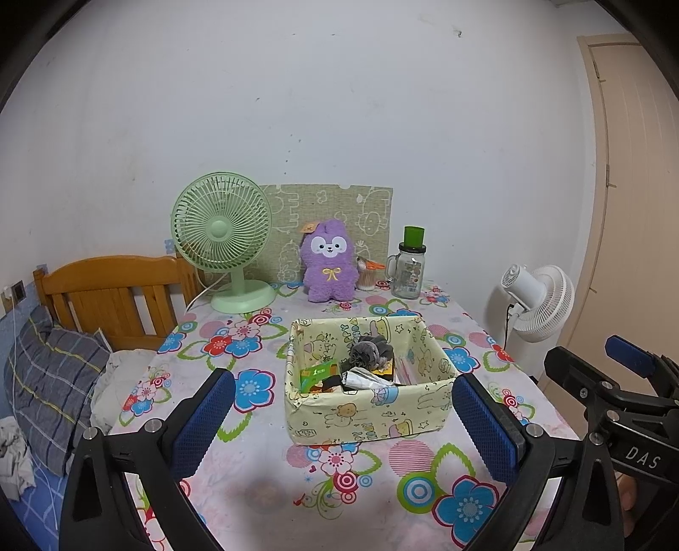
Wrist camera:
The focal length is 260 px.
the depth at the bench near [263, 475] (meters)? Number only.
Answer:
0.241
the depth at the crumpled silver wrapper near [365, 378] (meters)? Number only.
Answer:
0.296
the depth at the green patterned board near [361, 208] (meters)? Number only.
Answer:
0.713
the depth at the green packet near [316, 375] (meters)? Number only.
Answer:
0.316
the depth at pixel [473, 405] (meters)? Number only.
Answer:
0.084
